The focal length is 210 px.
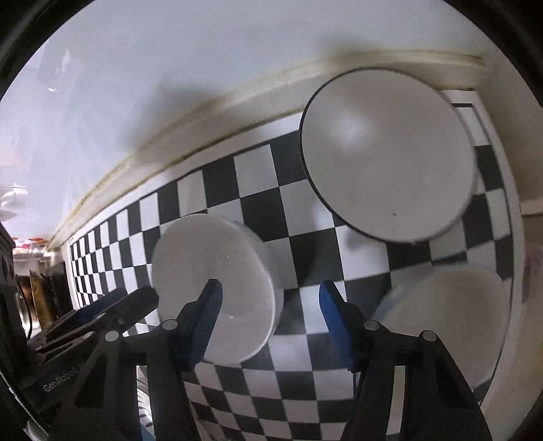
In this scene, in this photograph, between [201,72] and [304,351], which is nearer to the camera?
[201,72]

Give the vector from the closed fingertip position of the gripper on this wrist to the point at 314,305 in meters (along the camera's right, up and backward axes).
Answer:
(0.035, -0.027, -0.037)

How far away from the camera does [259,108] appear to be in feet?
0.522

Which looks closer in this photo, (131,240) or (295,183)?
(295,183)

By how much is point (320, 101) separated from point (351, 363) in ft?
0.509

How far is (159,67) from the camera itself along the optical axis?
90 millimetres

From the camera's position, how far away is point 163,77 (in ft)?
0.325

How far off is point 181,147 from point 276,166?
104mm

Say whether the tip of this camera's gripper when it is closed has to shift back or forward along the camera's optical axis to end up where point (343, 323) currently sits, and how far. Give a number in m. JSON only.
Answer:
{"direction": "back", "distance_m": 0.051}

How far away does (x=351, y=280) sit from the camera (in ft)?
0.512

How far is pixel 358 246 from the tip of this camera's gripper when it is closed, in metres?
0.075

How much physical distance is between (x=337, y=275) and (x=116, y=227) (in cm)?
31.4

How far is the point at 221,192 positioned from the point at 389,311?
0.185m

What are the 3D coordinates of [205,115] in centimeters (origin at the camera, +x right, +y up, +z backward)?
(-5.7, 9.8, -15.3)

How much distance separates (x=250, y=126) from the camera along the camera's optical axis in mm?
184

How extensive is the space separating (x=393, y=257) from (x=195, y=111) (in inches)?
7.89

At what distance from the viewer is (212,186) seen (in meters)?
0.198

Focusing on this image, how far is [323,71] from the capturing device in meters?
0.117

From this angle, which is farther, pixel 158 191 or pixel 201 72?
pixel 158 191

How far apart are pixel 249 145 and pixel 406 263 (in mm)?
173

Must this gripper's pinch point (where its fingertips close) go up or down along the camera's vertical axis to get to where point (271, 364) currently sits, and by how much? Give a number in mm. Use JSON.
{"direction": "down", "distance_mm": 97}

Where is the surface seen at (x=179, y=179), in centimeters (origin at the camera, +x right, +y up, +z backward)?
(-10.5, 5.8, -21.5)

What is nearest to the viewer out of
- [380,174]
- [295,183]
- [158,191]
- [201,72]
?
[201,72]

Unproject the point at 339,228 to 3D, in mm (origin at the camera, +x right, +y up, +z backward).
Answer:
(54, 1, -161)

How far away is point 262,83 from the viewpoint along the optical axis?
127 millimetres

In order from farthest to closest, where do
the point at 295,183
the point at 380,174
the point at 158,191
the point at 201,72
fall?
the point at 158,191
the point at 295,183
the point at 380,174
the point at 201,72

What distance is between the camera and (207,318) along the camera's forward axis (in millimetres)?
92
